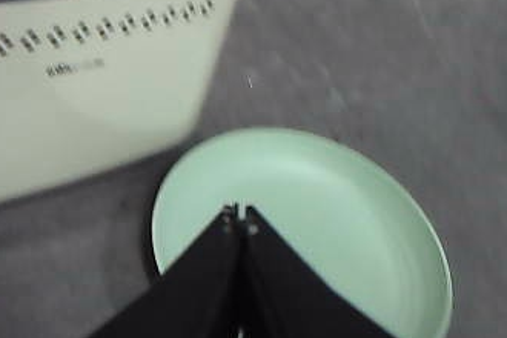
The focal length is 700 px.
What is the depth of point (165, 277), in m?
0.101
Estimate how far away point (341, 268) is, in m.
0.473
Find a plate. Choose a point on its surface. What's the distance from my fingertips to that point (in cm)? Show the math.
Where the fingertips would meet: at (238, 229), depth ≈ 13.3 cm
Plate: at (341, 211), depth ≈ 50.6 cm
Ahead = object depth - fingertip depth = 50.6 - 13.3 = 37.3 cm
Right of the fingertips ≈ 7.5 cm
Down from the fingertips ≈ 6.2 cm
Total distance = sqrt(ahead^2 + right^2 + down^2) = sqrt(37.3^2 + 7.5^2 + 6.2^2) = 38.5 cm
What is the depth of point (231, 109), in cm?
56.0
